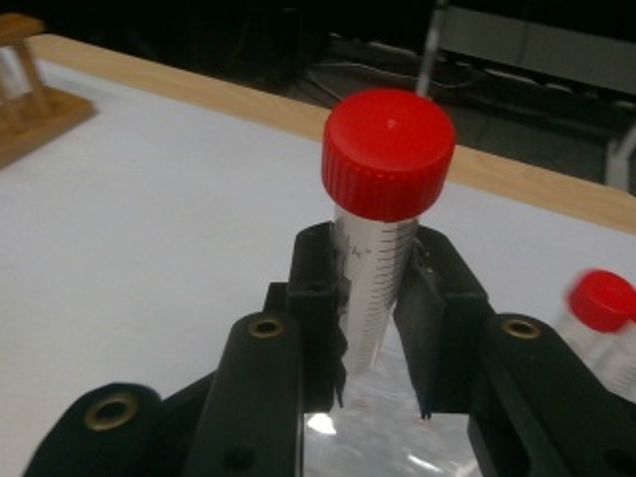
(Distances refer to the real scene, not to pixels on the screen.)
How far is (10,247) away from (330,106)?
150.8cm

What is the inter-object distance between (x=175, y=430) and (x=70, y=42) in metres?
0.705

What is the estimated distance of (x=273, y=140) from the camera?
42.4 centimetres

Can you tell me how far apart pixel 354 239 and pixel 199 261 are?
256 millimetres

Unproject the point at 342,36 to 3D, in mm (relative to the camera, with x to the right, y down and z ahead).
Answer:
(126, -1010, 2153)

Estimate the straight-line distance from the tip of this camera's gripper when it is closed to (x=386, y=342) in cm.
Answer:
11.9

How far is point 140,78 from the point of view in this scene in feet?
1.773

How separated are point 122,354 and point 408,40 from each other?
2133 mm

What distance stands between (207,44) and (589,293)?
1.603 meters

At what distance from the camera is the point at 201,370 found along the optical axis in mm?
253

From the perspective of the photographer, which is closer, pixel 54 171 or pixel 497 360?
pixel 497 360

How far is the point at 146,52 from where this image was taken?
59.51 inches

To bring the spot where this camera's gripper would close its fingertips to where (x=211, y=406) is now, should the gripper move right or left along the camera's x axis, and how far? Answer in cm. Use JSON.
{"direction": "left", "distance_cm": 2.4}

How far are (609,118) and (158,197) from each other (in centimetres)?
199.6

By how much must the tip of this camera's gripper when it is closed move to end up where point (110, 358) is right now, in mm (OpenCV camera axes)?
(-133, 65, 144)

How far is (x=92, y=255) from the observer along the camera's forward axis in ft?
1.022

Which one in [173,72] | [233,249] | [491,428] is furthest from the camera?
[173,72]

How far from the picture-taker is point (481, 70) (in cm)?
193.9

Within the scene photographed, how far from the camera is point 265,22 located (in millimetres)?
1502

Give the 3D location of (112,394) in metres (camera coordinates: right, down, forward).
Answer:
(-0.028, 0.022, 0.060)

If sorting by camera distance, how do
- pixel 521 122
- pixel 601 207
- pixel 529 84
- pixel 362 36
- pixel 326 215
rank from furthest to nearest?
pixel 362 36
pixel 529 84
pixel 521 122
pixel 601 207
pixel 326 215

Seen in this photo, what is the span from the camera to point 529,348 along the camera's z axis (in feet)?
0.212

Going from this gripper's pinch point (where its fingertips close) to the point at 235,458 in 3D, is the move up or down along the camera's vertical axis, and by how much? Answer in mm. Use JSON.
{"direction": "down", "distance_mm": 18}

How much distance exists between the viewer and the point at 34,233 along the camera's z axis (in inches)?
12.72

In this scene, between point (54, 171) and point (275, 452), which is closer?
point (275, 452)

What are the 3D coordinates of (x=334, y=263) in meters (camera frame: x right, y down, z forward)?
(0.003, 0.005, 0.085)

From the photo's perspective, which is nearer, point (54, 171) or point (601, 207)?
point (54, 171)
